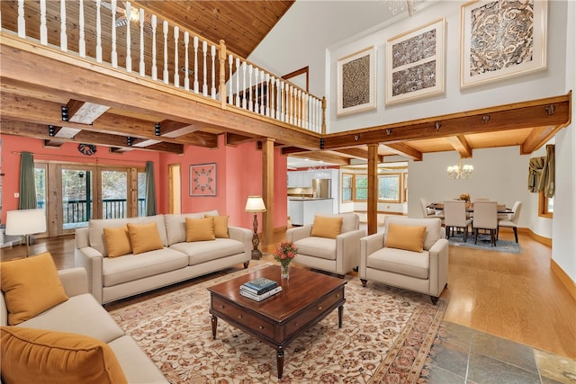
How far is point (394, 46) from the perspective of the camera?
15.7ft

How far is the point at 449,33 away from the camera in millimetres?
4273

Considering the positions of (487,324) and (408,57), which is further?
(408,57)

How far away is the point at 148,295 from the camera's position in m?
3.04

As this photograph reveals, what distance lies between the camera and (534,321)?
8.07ft

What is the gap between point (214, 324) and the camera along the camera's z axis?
2193 mm

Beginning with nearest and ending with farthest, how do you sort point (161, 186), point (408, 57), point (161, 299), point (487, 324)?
point (487, 324), point (161, 299), point (408, 57), point (161, 186)

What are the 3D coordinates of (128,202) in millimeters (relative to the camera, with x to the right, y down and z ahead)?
(-4834, 327, 7762)

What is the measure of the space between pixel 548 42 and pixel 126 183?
31.3 ft

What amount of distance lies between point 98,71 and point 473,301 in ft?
15.5

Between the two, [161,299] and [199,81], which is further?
[199,81]

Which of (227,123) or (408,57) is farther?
(408,57)

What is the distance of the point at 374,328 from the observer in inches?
92.7

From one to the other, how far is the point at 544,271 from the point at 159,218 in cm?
578

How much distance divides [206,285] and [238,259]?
2.09 ft

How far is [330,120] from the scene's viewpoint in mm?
5871

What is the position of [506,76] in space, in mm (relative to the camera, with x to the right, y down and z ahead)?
(3231, -1705, 3797)

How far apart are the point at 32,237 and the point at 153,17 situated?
5960 mm

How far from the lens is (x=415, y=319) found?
8.23 feet

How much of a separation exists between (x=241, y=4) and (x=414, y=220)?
5439 millimetres

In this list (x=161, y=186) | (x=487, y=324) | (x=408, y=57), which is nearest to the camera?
(x=487, y=324)

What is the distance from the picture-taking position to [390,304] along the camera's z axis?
282cm

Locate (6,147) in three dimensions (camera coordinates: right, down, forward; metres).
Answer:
(-6.19, -0.99, 5.65)
